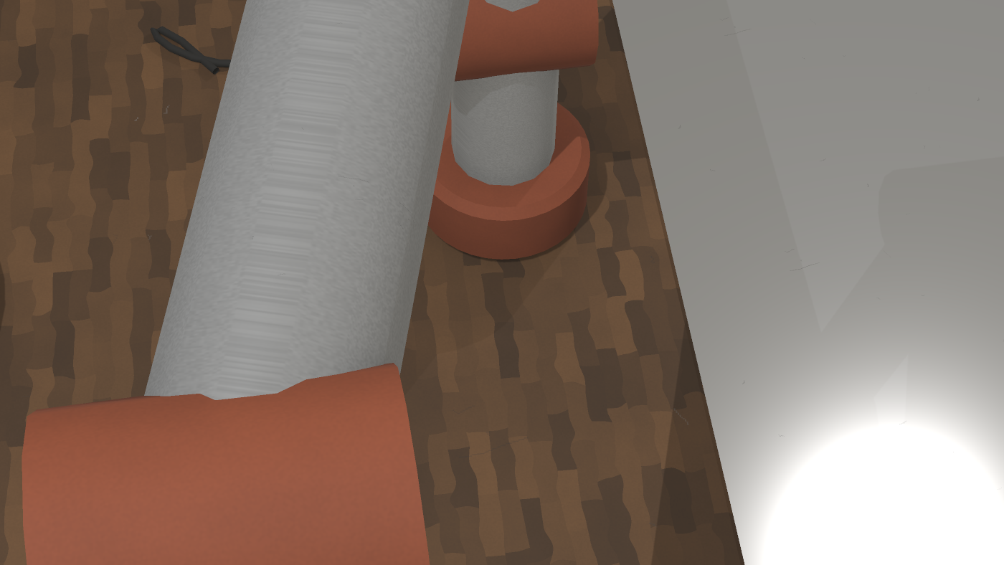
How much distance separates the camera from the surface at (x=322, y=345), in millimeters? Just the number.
326

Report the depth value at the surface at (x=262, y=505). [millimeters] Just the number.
301

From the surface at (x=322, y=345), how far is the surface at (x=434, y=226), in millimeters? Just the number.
500

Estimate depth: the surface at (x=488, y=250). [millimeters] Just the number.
817

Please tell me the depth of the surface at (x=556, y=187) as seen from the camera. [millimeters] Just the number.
806

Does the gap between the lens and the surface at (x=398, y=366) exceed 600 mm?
no

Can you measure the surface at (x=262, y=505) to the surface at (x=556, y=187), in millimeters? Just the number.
514

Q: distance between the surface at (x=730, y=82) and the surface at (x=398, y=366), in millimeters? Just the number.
1727

